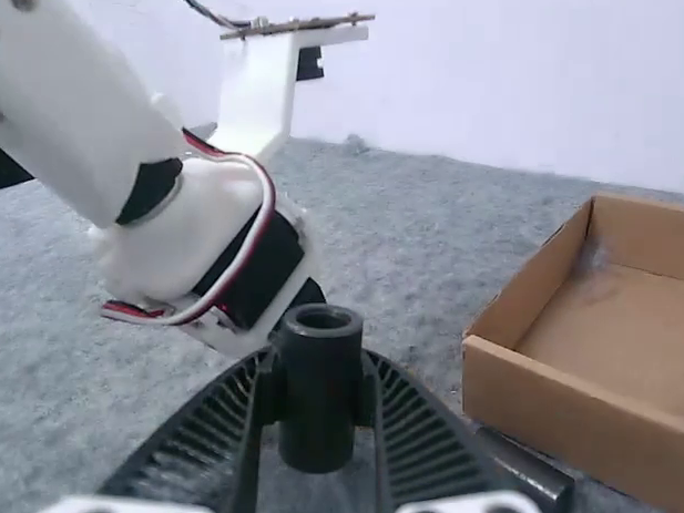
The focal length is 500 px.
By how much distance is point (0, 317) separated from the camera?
0.31m

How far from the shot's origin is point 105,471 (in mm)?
201

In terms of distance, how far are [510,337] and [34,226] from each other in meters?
0.40

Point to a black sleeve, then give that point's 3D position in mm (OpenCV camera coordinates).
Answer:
[318,406], at (-5, 34, 113)

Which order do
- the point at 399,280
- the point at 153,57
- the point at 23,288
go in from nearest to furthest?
1. the point at 399,280
2. the point at 23,288
3. the point at 153,57

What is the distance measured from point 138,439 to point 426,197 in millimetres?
282

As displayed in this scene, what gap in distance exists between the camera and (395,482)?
3.18 inches

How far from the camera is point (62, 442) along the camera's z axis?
0.712 feet

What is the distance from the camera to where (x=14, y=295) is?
33.3cm

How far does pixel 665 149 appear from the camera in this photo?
373 mm

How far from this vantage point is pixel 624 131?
38.7 cm

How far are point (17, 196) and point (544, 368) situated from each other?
53.2 cm

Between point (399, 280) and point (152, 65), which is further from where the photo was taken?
point (152, 65)

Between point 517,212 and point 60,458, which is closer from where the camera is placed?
point 60,458

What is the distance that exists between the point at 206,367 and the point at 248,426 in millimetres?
165

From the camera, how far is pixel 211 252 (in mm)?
144

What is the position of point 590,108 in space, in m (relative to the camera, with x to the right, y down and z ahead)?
(0.198, -0.118, 0.395)

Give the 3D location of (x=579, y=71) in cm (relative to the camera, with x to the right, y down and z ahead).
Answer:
(18.6, -14.5, 38.9)
